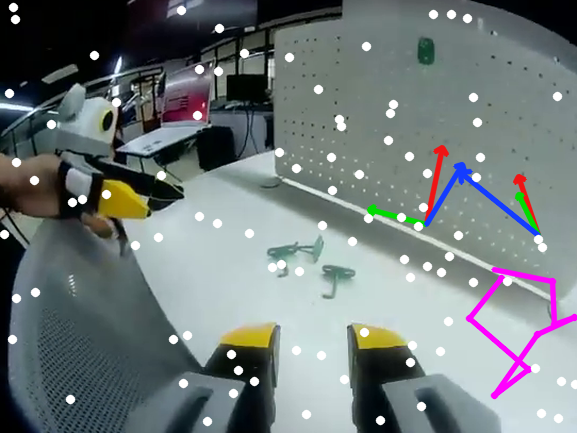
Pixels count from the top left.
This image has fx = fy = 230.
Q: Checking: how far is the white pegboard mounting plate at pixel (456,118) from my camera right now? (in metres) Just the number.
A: 0.232
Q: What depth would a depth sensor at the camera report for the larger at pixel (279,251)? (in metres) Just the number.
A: 0.331
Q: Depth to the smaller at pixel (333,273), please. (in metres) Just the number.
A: 0.296
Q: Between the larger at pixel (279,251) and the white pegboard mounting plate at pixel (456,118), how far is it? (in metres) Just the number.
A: 0.330
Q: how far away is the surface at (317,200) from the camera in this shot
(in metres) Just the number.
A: 0.473
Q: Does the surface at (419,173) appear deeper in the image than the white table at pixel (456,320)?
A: Yes.
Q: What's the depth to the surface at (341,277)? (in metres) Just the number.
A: 0.291
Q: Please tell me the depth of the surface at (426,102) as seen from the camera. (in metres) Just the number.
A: 0.255
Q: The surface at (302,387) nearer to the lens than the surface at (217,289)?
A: Yes.
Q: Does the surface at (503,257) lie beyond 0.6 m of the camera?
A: No.
